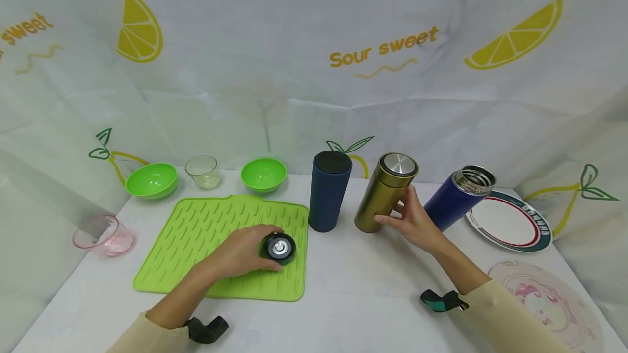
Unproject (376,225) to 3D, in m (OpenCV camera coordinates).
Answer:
(0.149, 0.118, 0.499)

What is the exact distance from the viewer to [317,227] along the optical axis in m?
0.502

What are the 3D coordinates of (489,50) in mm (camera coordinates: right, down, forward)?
(309, -237, 388)

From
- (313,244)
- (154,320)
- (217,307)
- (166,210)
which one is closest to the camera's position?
(154,320)

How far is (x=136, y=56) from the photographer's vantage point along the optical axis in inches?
15.91

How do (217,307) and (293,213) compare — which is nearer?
(217,307)

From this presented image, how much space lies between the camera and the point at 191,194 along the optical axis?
58.0cm

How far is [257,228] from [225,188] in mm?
215

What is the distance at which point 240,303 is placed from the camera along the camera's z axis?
16.59 inches

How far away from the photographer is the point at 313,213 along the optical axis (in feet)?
1.587

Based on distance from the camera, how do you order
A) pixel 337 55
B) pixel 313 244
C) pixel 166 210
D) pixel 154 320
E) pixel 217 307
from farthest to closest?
1. pixel 166 210
2. pixel 313 244
3. pixel 217 307
4. pixel 337 55
5. pixel 154 320

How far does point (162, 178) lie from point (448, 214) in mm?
637

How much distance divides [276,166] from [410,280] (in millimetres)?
404

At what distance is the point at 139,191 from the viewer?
0.543 m

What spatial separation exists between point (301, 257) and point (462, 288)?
11.08 inches

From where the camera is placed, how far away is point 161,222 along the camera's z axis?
1.705 ft

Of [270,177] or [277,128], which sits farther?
[270,177]

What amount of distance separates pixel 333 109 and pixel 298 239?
0.312 metres

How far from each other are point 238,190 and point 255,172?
2.66 inches

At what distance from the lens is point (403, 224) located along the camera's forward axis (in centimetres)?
42.1

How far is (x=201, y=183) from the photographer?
583 mm

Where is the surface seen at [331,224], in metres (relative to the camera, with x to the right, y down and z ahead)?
(0.051, 0.115, 0.501)

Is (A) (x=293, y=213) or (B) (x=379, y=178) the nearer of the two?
(B) (x=379, y=178)
